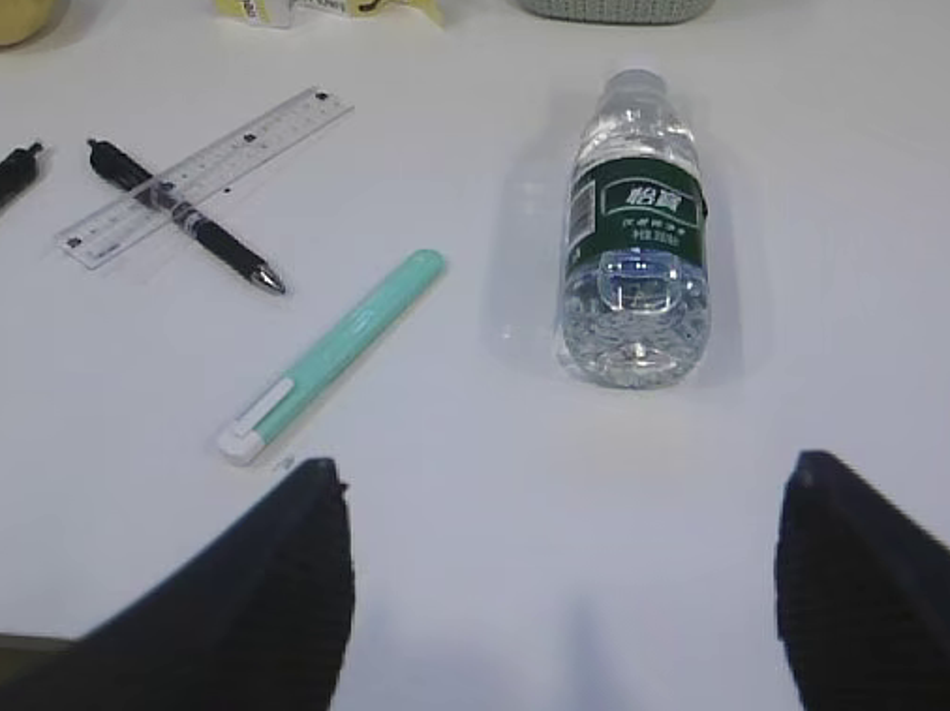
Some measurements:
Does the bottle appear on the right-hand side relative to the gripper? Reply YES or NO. YES
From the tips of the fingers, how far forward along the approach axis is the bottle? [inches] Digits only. 10
